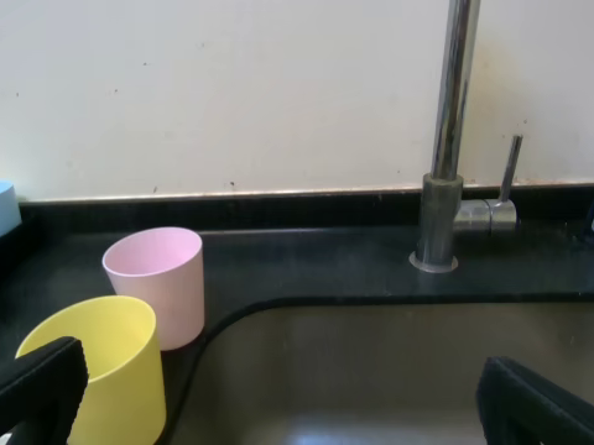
Would you say pixel (212, 383) sits under 22 cm away from the camera?
Answer: no
Calculate the distance from pixel (522, 209) to pixel (232, 338). Report lengths in centimeters. Leave out the unit.
Answer: 38.2
Relative to the camera, is pixel (87, 61) nearer than pixel (232, 338)?
Answer: no
what is distance of pixel (522, 209) to the camera
Report lengths in centimeters. Leave out the unit.
Answer: 50.2
Can you see whether pixel (427, 329) or pixel (208, 166) is farther from the camera?
Answer: pixel (208, 166)
Estimate the real-world distance between pixel (208, 166) and pixel (214, 84). Report lengths in centimeters. Leave out the unit.
Answer: 9.5
Compute the depth of pixel (214, 84) in camera coordinates. Report lengths in centimeters. Leave out the unit.
Answer: 44.8
